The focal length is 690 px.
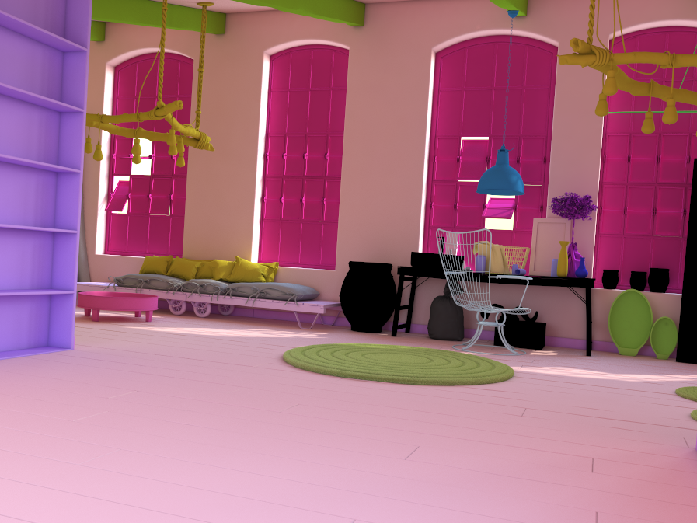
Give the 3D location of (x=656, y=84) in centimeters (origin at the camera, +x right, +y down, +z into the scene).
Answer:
(250, -143, 560)

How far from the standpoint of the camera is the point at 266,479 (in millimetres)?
2557

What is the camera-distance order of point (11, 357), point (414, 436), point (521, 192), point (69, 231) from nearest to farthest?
1. point (414, 436)
2. point (11, 357)
3. point (69, 231)
4. point (521, 192)

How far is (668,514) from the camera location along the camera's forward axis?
96.0 inches

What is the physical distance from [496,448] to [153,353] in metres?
3.18

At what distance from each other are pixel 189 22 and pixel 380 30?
94.6 inches

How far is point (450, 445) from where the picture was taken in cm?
321

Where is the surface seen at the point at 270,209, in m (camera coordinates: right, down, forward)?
(-1.08, -0.72, 9.51)

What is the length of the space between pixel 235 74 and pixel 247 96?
14.6 inches

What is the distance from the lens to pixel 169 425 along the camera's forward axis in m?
3.25

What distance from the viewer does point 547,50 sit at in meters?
8.27

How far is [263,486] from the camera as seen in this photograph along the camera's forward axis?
2.48 m

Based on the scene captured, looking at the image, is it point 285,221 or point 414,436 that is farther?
point 285,221

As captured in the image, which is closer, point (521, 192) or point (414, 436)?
point (414, 436)

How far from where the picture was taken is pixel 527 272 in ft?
27.3

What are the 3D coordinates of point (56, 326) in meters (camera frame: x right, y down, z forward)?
(-2.31, 0.51, 5.45)

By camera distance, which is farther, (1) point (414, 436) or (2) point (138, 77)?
(2) point (138, 77)

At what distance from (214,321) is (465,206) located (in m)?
3.40

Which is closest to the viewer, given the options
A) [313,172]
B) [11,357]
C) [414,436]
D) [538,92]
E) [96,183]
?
[414,436]

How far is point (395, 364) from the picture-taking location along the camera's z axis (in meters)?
5.35

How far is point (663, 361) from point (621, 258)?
1363mm

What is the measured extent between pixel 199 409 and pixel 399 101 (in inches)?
234

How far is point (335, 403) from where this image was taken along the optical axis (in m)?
3.99
